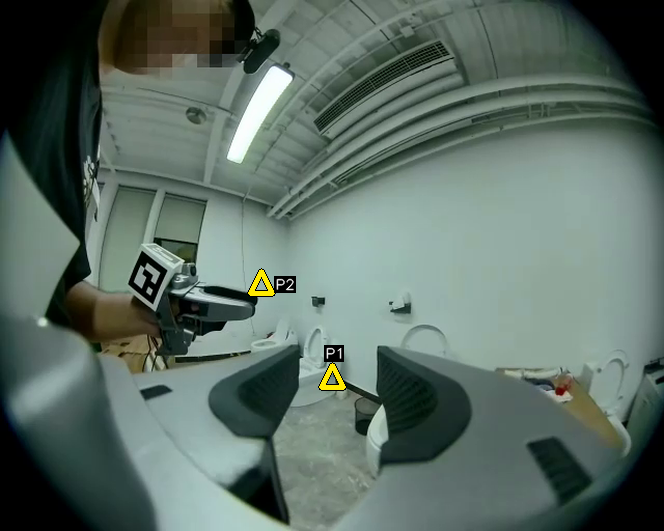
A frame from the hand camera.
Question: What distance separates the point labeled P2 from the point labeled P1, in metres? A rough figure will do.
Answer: 2.0

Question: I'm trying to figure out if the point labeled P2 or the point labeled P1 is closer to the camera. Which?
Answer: point labeled P1

